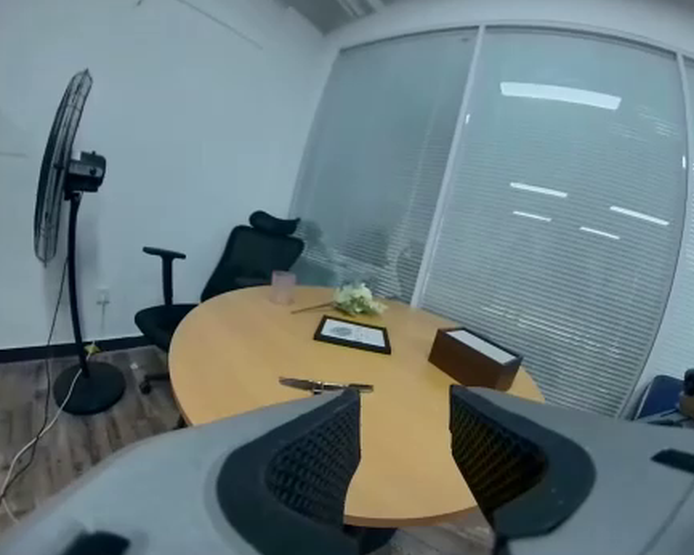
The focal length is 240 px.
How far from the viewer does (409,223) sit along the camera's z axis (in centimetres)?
121.4

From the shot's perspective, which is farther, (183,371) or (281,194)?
(281,194)

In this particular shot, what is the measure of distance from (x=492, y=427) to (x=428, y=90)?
1593 millimetres

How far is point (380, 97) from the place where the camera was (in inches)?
51.88

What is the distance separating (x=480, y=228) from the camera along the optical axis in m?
0.98

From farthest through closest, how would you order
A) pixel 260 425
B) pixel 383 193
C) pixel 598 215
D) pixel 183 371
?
pixel 383 193 > pixel 598 215 > pixel 183 371 > pixel 260 425

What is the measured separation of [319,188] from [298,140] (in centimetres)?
45.7

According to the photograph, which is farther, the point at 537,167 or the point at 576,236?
the point at 537,167

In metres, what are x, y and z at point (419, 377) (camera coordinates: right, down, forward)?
(0.163, 0.239, 0.529)

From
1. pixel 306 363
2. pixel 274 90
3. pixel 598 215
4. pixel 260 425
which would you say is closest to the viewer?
pixel 260 425

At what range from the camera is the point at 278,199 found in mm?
1751

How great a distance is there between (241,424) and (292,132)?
1965 mm

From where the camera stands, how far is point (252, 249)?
1.55 metres

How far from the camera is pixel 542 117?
754mm

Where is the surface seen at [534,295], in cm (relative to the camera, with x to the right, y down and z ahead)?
(78.2, 8.4, 82.8)

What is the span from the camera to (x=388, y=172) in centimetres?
128.9

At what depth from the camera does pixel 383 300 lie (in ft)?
3.74

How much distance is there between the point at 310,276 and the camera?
1.69m

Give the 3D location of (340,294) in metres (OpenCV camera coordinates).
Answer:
(-0.024, 0.061, 0.875)

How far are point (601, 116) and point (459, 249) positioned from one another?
0.95 m

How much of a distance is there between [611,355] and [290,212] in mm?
2078

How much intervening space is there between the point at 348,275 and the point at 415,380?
1005mm

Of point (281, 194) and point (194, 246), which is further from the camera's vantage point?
point (281, 194)
